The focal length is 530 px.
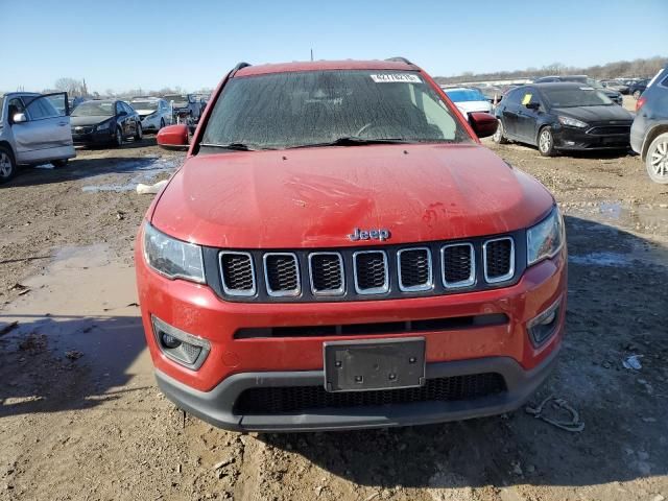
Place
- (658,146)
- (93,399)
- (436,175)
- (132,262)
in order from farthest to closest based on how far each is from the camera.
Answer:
(658,146) > (132,262) > (93,399) > (436,175)

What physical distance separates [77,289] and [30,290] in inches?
16.0

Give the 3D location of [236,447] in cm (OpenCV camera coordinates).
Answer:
(-46, 93, 248)

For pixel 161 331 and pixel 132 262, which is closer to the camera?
pixel 161 331

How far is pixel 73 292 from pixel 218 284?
125 inches

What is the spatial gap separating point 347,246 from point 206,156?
1401 millimetres

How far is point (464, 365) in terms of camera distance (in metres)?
1.93

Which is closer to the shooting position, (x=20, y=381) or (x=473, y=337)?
(x=473, y=337)

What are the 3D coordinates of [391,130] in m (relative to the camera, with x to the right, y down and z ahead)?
(0.34, -0.71, 3.12)

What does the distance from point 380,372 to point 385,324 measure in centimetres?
17

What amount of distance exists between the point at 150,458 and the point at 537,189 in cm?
216

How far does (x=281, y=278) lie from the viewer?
1.90 m

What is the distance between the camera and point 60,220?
23.7 feet

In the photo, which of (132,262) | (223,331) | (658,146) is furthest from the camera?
(658,146)

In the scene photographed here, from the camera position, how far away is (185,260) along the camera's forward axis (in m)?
2.00

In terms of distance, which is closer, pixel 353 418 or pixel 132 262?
pixel 353 418

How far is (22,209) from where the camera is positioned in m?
8.00

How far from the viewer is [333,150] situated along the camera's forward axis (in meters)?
2.84

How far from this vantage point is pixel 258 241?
74.5 inches

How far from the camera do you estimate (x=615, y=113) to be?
10656mm

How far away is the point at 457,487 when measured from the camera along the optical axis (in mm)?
2199

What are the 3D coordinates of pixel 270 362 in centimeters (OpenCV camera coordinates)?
(-23, 40, 190)

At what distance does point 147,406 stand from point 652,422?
2.57 m
